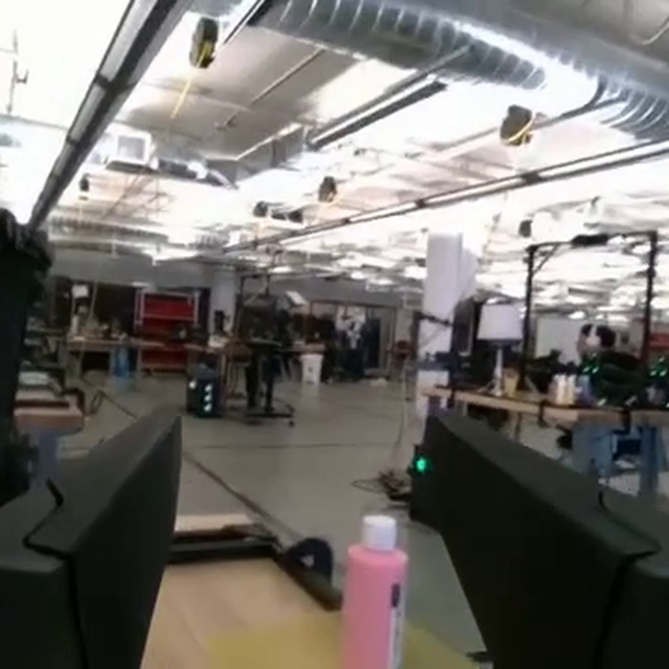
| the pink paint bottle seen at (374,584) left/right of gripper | right |
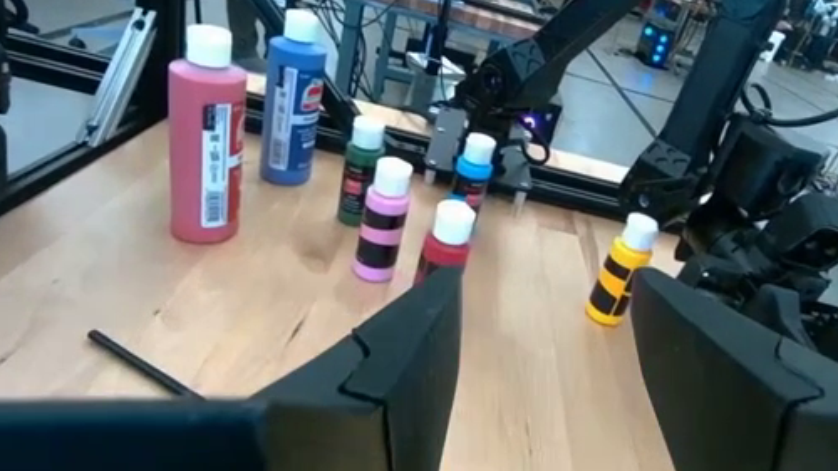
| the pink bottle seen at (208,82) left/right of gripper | left |
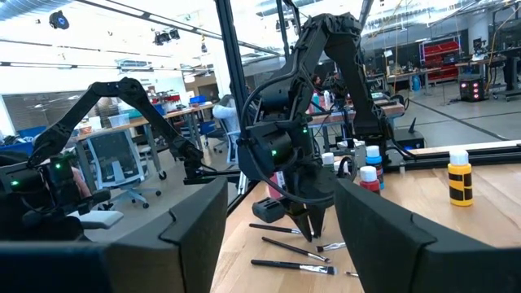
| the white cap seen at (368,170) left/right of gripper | right |
